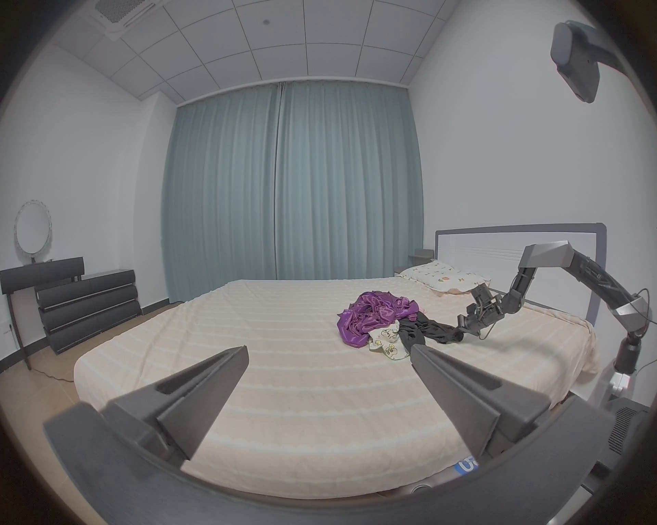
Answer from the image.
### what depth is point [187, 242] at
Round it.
1.9 meters.

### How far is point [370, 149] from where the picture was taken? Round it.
1.8 meters.

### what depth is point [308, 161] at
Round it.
1.8 meters.

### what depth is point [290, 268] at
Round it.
1.9 meters.

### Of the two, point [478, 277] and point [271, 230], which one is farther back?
Point [271, 230].

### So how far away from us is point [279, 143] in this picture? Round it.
1.8 meters.

